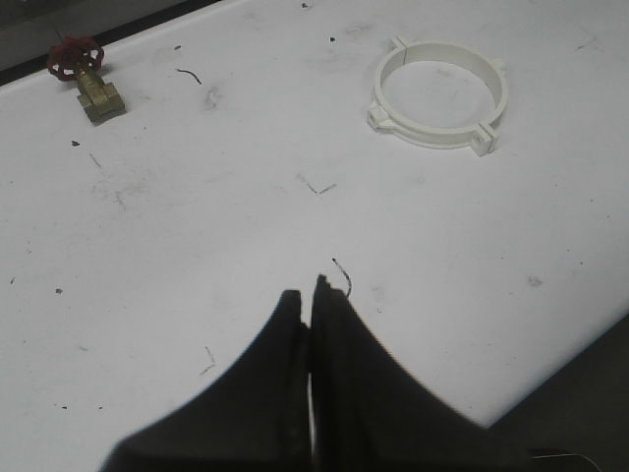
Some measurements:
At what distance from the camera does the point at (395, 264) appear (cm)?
36.8 cm
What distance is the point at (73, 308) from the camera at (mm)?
353 mm
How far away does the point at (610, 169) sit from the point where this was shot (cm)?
41.3 cm
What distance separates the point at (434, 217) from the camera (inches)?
15.3 in
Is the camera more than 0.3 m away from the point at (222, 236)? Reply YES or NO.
YES
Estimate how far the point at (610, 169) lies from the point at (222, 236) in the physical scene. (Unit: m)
0.331 m
